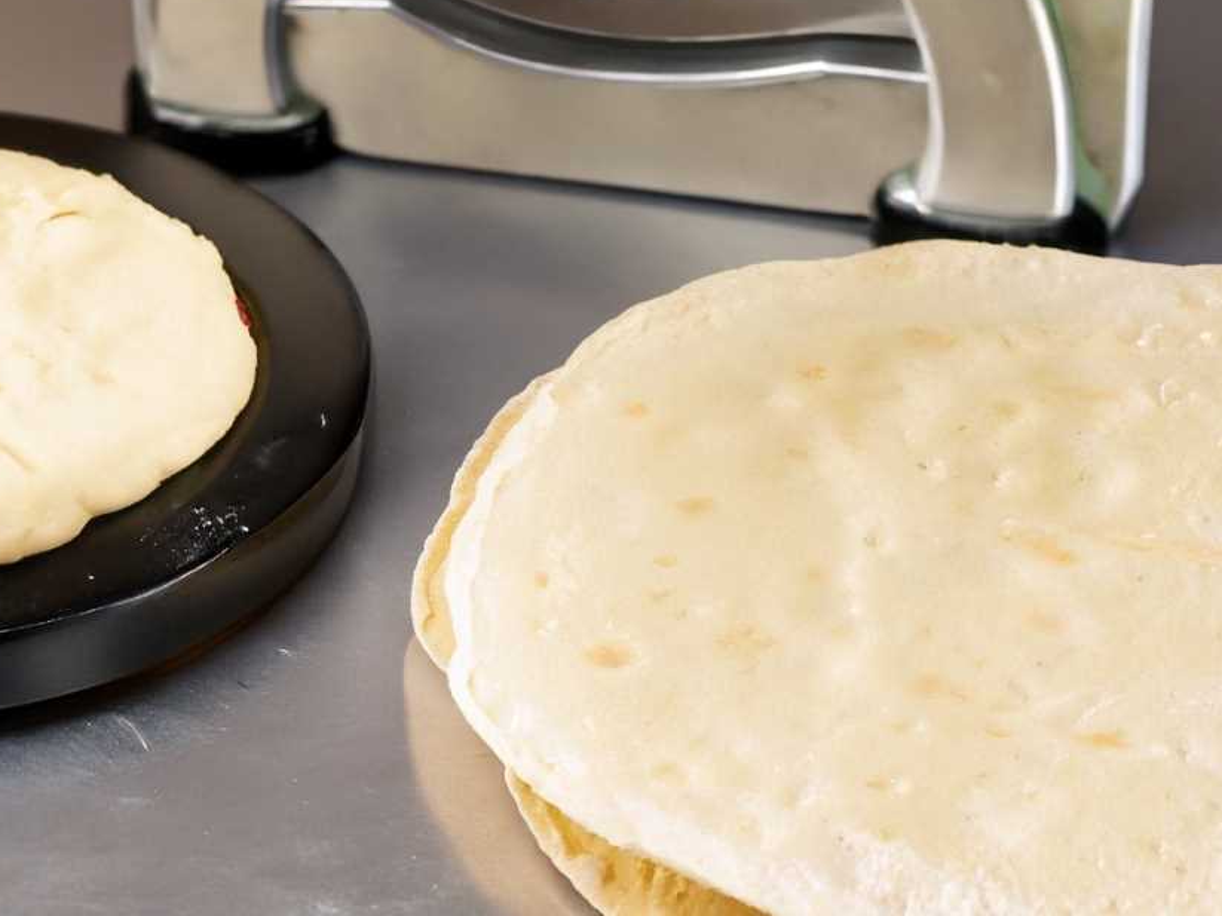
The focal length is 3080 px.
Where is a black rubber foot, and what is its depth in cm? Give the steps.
Position in the image: (1050, 236)
Opposite edges: (872, 224), (1106, 236)
Size in pixels = sqrt((1106 - 872)^2 + (236 - 224)^2) = 234 px
True size ≈ 5.0 cm
Depth = focal length * true size / size in pixels = 3080 * 5.0 / 234 = 65.8 cm
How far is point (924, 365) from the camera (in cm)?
56.9
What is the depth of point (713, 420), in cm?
55.4
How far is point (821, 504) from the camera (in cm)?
53.9
